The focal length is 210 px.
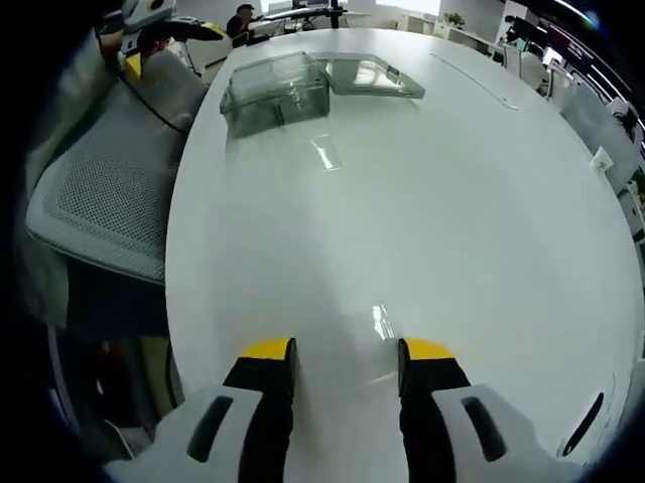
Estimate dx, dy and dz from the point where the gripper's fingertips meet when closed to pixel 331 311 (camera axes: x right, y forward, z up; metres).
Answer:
(-0.017, 0.001, 0.014)

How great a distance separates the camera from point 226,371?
11.1 cm

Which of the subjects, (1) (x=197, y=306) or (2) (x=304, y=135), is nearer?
(1) (x=197, y=306)

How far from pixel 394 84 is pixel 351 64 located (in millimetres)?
89

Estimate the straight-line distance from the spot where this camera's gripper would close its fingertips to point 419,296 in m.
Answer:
0.047

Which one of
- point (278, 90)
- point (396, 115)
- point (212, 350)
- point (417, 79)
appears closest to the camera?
point (212, 350)

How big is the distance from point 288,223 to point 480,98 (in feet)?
1.357

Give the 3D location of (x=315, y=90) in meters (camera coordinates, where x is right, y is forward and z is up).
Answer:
(-0.024, 0.170, 0.155)

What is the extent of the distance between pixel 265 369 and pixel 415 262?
0.114 meters

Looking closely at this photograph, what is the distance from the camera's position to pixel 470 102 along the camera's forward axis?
0.810 ft

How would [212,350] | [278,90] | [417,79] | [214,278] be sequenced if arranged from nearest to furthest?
[212,350] → [214,278] → [278,90] → [417,79]

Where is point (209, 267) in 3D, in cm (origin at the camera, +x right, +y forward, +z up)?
(-10.0, 14.1, -1.7)

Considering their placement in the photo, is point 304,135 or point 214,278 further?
point 304,135

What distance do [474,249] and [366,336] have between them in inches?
4.17

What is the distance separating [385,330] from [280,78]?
37.2cm

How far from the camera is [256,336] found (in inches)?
4.79

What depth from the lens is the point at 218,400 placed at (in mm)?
48

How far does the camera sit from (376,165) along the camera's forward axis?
0.577ft

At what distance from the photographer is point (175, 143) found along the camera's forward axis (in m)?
0.217

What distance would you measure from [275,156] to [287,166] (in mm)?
21

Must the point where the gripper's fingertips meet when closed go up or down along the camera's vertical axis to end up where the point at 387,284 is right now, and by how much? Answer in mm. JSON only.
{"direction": "up", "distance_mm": 30}

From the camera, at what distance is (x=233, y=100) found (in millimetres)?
179

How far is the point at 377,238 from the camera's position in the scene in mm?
148

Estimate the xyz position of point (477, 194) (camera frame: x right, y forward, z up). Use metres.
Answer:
(0.128, 0.164, 0.047)

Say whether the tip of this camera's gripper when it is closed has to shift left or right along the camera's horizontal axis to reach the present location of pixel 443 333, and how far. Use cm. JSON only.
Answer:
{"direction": "right", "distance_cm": 5.7}

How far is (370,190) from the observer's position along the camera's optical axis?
0.164 meters
